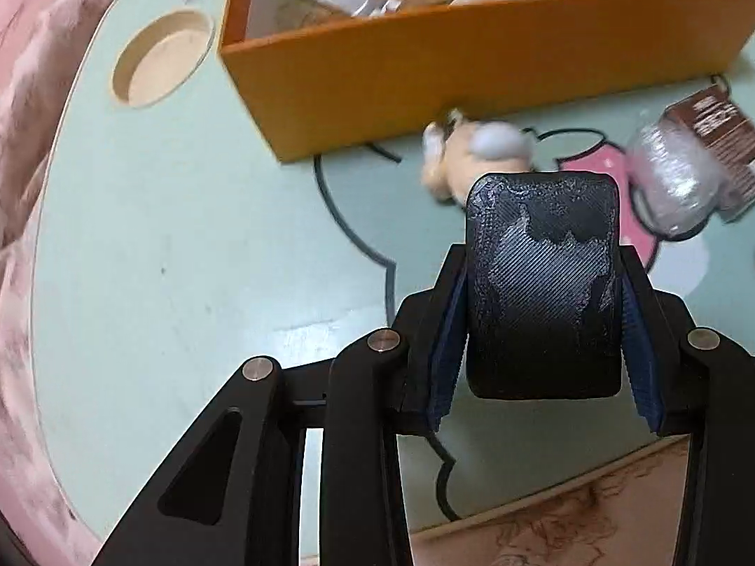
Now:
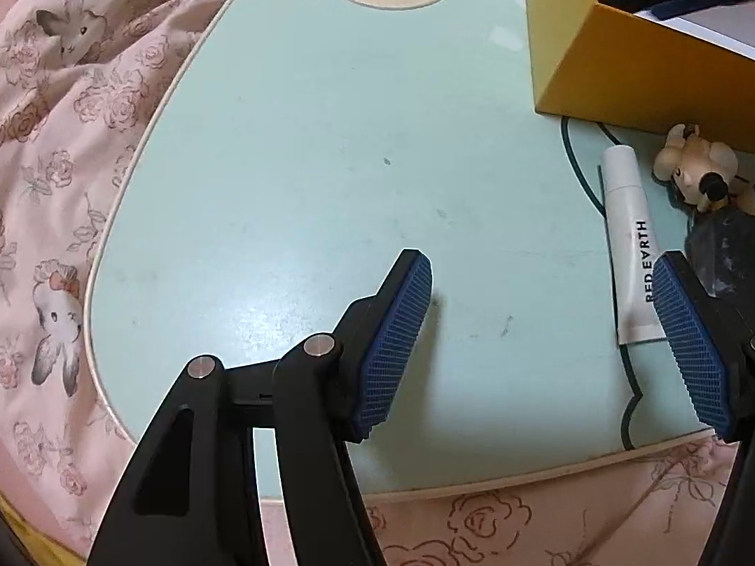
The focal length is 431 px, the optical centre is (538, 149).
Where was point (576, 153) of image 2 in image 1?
[333, 193]
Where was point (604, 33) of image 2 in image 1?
[269, 67]
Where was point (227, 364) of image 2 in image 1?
[123, 476]
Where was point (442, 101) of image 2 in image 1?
[198, 186]
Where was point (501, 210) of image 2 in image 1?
[258, 288]
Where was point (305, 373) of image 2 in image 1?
on the gripper
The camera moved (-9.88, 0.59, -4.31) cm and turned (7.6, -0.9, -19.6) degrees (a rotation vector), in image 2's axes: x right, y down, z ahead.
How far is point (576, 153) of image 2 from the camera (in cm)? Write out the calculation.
Same point in image 1: (333, 193)
Lens distortion: too large to triangulate
Depth by eye ~ 19.5 cm
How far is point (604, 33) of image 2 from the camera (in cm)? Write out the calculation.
Same point in image 1: (269, 67)
Lens distortion: too large to triangulate
Depth by eye ~ 16.3 cm
